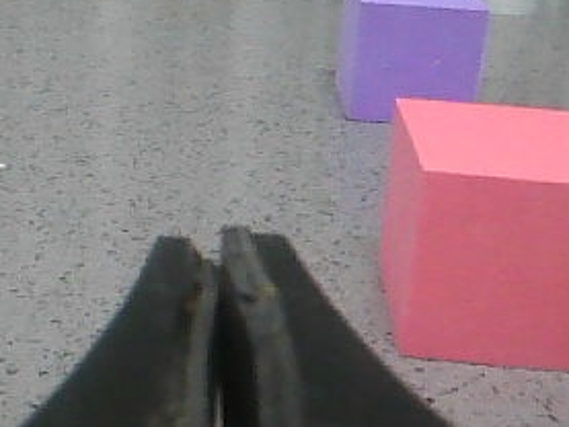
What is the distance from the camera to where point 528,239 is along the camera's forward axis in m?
0.293

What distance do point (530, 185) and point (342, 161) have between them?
0.162m

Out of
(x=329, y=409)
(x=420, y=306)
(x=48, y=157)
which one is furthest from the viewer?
(x=48, y=157)

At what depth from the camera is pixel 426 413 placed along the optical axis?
0.084 metres

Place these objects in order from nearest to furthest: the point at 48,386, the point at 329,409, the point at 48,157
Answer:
the point at 329,409 → the point at 48,386 → the point at 48,157

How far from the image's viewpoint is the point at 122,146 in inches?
17.06

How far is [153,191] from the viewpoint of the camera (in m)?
0.396

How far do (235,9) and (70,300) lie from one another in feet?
1.263

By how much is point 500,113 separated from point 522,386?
8.6cm

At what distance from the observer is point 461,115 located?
0.327 m

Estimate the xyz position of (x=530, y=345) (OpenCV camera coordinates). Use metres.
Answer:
(0.071, 0.038, 0.309)

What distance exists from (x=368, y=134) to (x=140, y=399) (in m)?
0.395

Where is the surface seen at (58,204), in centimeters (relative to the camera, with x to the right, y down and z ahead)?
(-8.5, -0.3, 37.7)

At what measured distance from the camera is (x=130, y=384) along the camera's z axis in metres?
0.087

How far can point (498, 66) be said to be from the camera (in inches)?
23.18

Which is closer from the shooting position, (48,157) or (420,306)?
(420,306)

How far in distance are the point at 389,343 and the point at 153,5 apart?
0.404 meters

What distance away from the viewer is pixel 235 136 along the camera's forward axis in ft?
1.494

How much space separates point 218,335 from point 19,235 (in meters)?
0.253

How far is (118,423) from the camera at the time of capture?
3.17 inches

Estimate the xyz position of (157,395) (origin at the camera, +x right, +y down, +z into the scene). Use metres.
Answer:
(-0.011, 0.015, 0.085)

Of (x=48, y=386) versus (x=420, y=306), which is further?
(x=420, y=306)

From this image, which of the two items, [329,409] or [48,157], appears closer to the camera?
[329,409]
